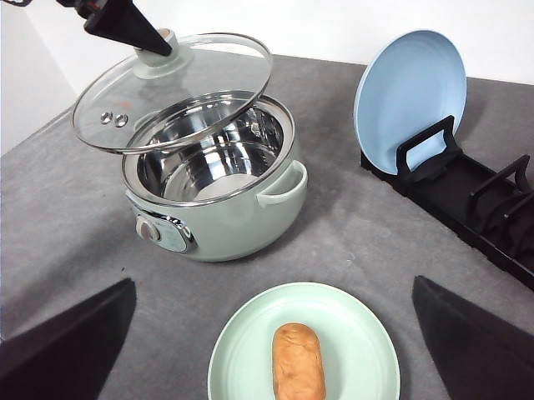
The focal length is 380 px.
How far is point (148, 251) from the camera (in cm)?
57.2
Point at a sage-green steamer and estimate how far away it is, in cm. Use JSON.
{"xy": [226, 226], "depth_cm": 45.8}
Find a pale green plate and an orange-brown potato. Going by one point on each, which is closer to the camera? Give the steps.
Pale green plate: pixel (243, 359), depth ≈ 43.1 cm
Orange-brown potato: pixel (299, 361), depth ≈ 36.8 cm
Comparison: 36.8 < 43.1
Closer to the camera: orange-brown potato
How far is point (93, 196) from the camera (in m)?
0.679
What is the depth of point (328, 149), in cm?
65.9
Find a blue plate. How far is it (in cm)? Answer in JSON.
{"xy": [413, 87], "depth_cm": 55.2}
